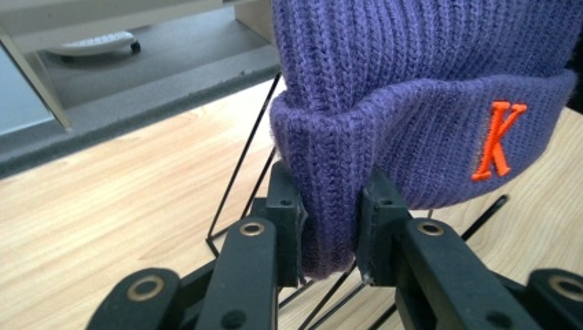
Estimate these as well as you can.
From the camera, how far is the surface at x=288, y=261 (centimeters)? No need to be exact.
Answer: approx. 8 cm
depth check: the surface at x=150, y=186 beyond the surface at x=311, y=32?
Answer: yes
Pick the nearer of the surface at x=425, y=40 and the surface at x=48, y=263.
Answer: the surface at x=425, y=40
Depth reading at the surface at x=123, y=123 (centimeters)? No need to be exact.
Answer: approx. 127 cm
distance the surface at x=123, y=123 and the surface at x=150, y=186
[centimeters] No need to be exact.
Answer: approx. 110 cm
What's the distance to the surface at x=195, y=51 from the camera position (centimeters)? No need to be exact.
Answer: approx. 169 cm
